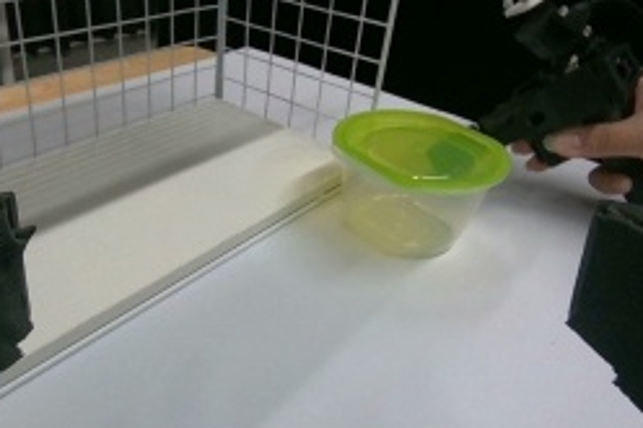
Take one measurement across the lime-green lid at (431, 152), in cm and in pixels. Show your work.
Actual size ≈ 10.7 cm
Endpoints: (332, 140), (510, 162)
Size in the image = sqrt((510 - 332)^2 + (162 - 140)^2) = 179 px
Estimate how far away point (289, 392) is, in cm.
25.4
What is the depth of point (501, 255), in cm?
36.0
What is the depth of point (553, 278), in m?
0.343
